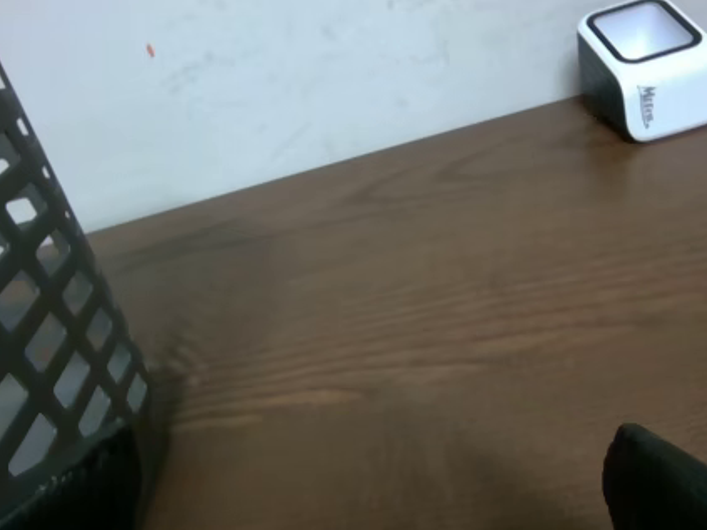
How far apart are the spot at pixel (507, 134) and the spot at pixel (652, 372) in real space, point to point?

Just about 32.0 cm.

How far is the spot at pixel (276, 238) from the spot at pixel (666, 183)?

roughly 32.3 cm

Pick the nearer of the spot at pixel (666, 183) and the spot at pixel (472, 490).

The nearer one is the spot at pixel (472, 490).

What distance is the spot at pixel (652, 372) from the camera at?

That's 26.9 cm.

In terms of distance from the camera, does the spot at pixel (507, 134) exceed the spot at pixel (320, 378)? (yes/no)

yes

